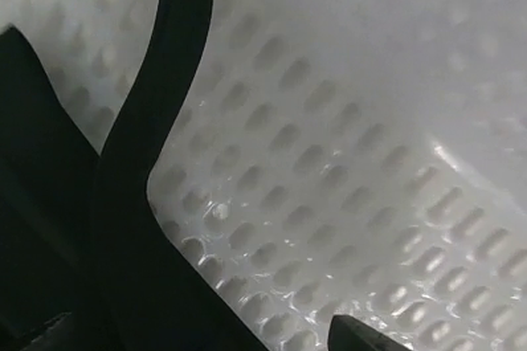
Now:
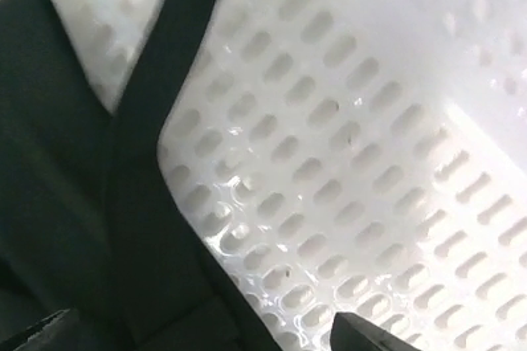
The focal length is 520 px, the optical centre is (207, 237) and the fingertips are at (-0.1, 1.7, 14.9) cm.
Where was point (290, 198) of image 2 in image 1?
[283, 246]
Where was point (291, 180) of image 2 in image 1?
[283, 229]
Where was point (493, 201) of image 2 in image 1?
[488, 236]
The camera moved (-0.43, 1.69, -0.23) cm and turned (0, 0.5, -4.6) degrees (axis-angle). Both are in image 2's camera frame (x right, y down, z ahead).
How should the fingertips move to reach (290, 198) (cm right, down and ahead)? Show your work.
Same point in image 1: (283, 246)
Lens distortion: small
With the camera's turn undone = (283, 246) rotated by (0, -0.5, 4.6) degrees = (277, 252)
Shift in y = 252 - 198 = 54 px
Pixels from centre = 252 - 237 = 15 px
Depth = (focal length · move down - pixels from centre · move ahead) / shift = (520 · 1.69 - 15 · (-0.23)) / 54 = (878.8 - (-3.45)) / 54 = 882.25 / 54 = 16.3 cm
Right of the camera = (x - centre x) · depth / focal length = (290 - 207) · 16.3 / 520 = 2.6 cm
Down from the camera = (y - centre y) · depth / focal length = (198 - 237) · 16.3 / 520 = -1.2 cm
From the fingertips = (right, down, depth) - fingertips = (2.6, -1.2, 16.3) - (-0.1, 1.7, 14.9) = (2.7, -2.9, 1.4) cm
Between the fingers? no
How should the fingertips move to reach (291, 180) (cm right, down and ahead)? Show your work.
Same point in image 1: (283, 229)
Lens distortion: small
With the camera's turn undone = (283, 229) rotated by (0, -0.5, 4.6) degrees = (279, 235)
Shift in y = 235 - 180 = 55 px
Pixels from centre = 235 - 237 = -2 px
Depth = (focal length · move down - pixels from centre · move ahead) / shift = (520 · 1.69 - (-2) · (-0.23)) / 55 = (878.8 - 0.46) / 55 = 878.34 / 55 = 16.0 cm
Right of the camera = (x - centre x) · depth / focal length = (291 - 207) · 16.0 / 520 = 2.6 cm
Down from the camera = (y - centre y) · depth / focal length = (180 - 237) · 16.0 / 520 = -1.8 cm
From the fingertips = (right, down, depth) - fingertips = (2.6, -1.8, 16.0) - (-0.1, 1.7, 14.9) = (2.7, -3.5, 1.1) cm
Between the fingers? no
